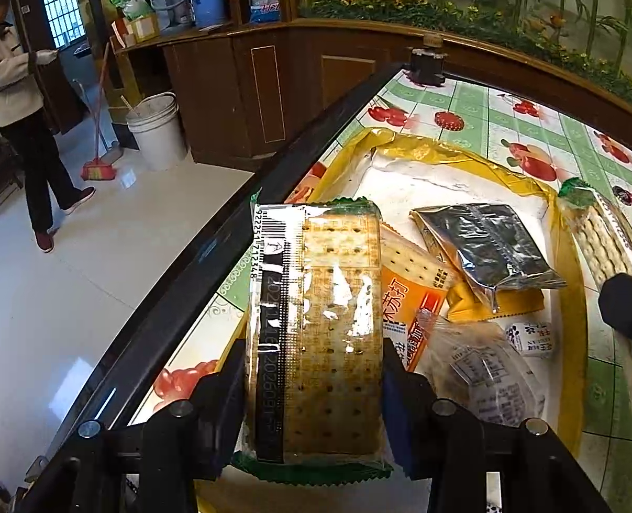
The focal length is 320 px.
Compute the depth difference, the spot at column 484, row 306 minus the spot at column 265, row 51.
-952 millimetres
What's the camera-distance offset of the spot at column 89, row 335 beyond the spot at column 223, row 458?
928 millimetres
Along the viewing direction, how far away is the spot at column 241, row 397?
91 millimetres
